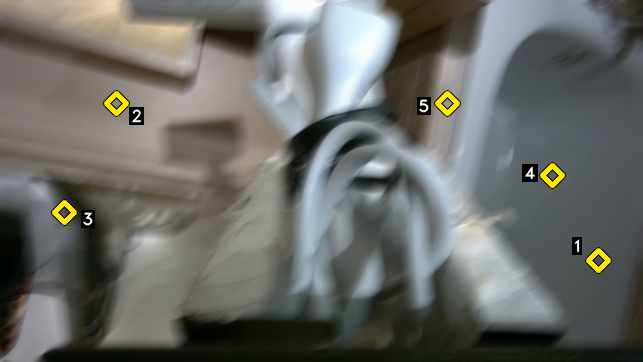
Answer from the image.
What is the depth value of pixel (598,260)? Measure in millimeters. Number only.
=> 806
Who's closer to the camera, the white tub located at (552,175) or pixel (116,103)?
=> pixel (116,103)
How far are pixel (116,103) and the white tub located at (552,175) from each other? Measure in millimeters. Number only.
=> 1061
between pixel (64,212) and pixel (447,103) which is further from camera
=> pixel (64,212)
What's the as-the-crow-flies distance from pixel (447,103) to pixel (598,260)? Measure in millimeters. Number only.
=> 664
